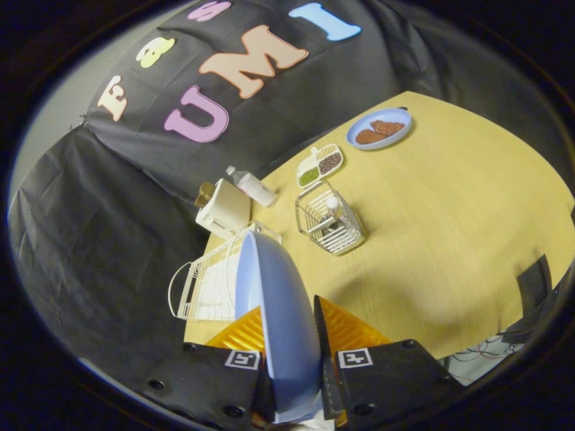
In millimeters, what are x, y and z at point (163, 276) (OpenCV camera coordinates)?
(-631, 340, 802)

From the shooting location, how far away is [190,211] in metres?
1.05

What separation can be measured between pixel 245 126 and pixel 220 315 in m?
0.84

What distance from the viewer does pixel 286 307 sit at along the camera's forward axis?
0.09m

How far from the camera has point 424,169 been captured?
0.30 metres

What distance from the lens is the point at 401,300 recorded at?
0.697ft

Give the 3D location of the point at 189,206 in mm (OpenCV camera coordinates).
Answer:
(-577, -67, 1056)

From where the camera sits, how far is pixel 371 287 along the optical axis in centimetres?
25.6

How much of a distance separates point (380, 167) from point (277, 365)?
439mm

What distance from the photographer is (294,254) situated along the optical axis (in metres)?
0.41

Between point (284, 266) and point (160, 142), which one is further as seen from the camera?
point (160, 142)

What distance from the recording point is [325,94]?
625mm

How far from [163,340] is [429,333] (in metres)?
1.07

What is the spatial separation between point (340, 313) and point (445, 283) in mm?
190

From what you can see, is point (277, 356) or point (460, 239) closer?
point (277, 356)

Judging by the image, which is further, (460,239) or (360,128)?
(360,128)

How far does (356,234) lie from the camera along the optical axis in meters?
0.31

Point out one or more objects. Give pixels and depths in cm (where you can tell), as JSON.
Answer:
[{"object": "white wire basket", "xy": [330, 220]}, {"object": "cream-coloured boxy appliance", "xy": [223, 211], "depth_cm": 61.4}, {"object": "white bottle", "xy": [253, 185], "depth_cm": 58.4}, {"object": "small white divided dish", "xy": [320, 164], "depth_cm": 55.1}, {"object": "light blue plate", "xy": [278, 299], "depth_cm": 8.9}, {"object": "pale yellow wooden table", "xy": [451, 239], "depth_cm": 20.8}]
